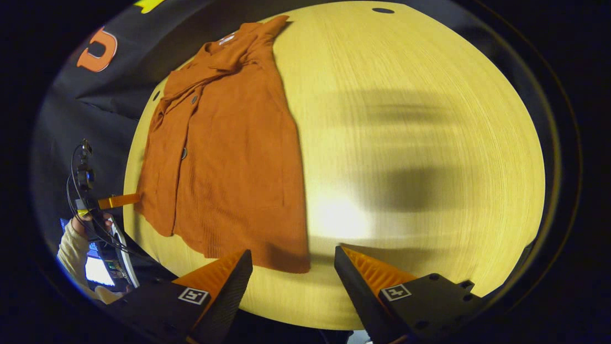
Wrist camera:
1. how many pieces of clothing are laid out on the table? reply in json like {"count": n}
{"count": 1}
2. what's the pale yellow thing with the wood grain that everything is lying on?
a wooden table top
3. Which one is deeper in the image, the point at (x=225, y=67) or the point at (x=237, y=240)?
point at (x=225, y=67)
4. From where this photo was taken, how far away is the worktop at (x=414, y=136) in centimetres? Just the number.
14.9
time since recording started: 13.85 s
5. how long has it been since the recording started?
it's been 13.85 s since the recording started.
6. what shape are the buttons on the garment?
small and round
